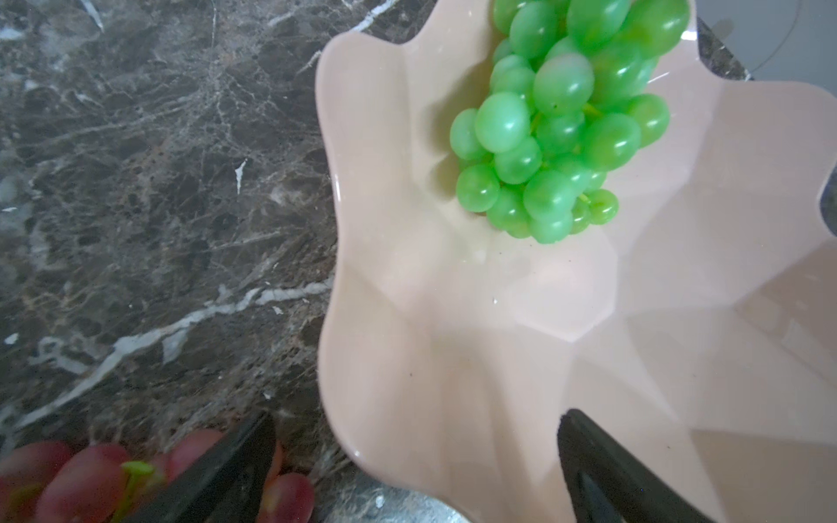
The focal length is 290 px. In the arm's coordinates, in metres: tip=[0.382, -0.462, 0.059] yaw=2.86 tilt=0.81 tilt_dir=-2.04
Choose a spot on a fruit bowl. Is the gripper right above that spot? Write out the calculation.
Fruit bowl: at (664, 324)
Where the gripper would land: (413, 430)
Gap right in the picture ≈ 0.141 m
Gap up in the picture ≈ 0.038 m
Picture right, in the arm's axes = (cos(yaw), sin(yaw)) = (cos(2.86), sin(2.86)) = (-0.961, 0.278)
Picture up, in the arm's axes = (-sin(yaw), cos(yaw)) = (-0.278, -0.961)
Move = gap right × picture right + gap up × picture up = 0.141 × (-0.961, 0.278) + 0.038 × (-0.278, -0.961) = (-0.146, 0.003) m
Goal = tip + move = (0.382, -0.462) + (-0.146, 0.003) = (0.236, -0.459) m
Distance to move = √((-0.146)² + 0.003²) = 0.146 m
Lined up (within 0.02 m)? 0.146 ≥ 0.02, so no
